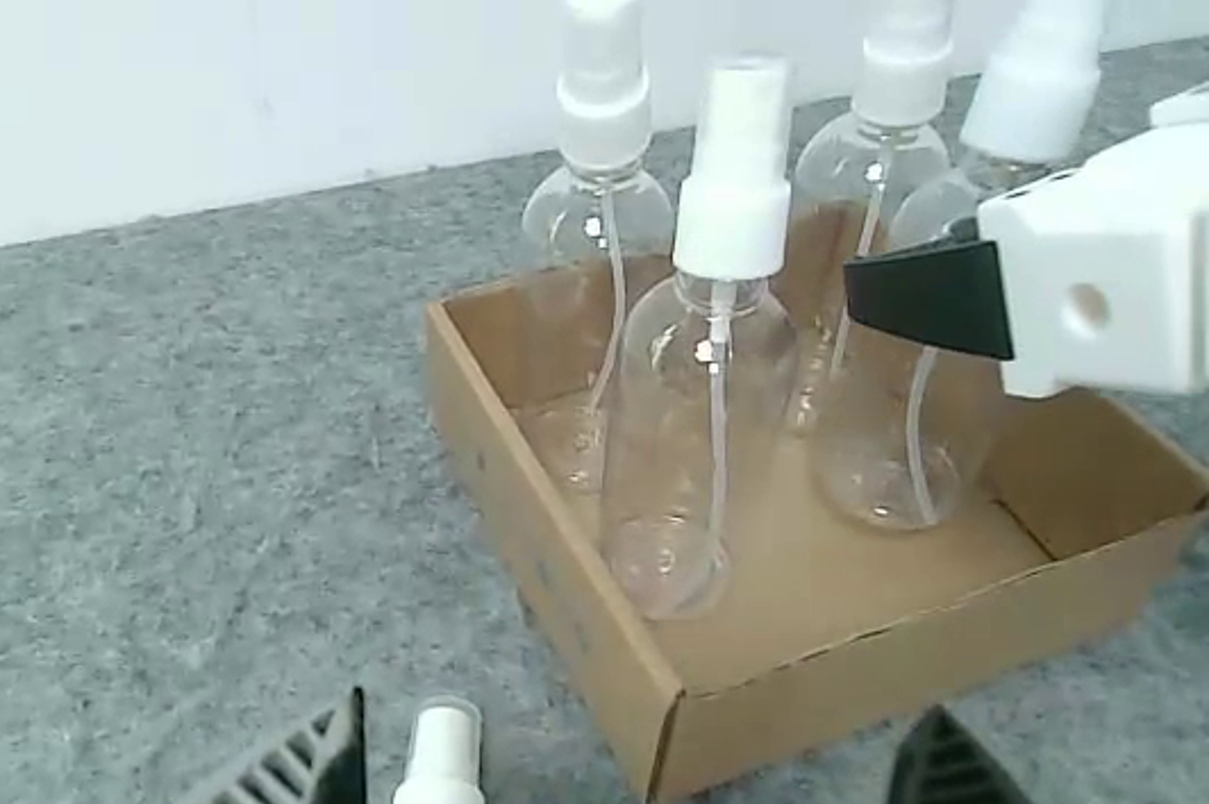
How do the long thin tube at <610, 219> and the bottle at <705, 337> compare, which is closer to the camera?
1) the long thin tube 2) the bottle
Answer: 2
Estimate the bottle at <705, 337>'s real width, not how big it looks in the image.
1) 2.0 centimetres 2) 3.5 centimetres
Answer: 2
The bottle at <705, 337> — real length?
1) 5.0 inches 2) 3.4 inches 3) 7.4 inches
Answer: 1
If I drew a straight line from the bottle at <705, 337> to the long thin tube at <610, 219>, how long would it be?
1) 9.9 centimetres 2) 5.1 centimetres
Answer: 2
